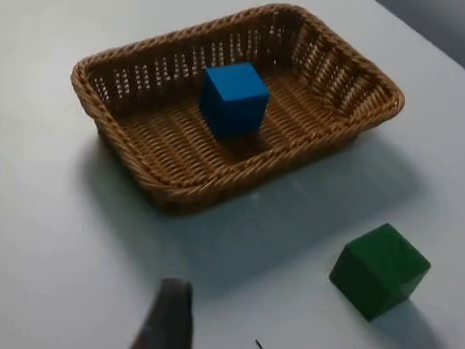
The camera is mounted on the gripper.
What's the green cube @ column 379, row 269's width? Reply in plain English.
6.8 cm, roughly.

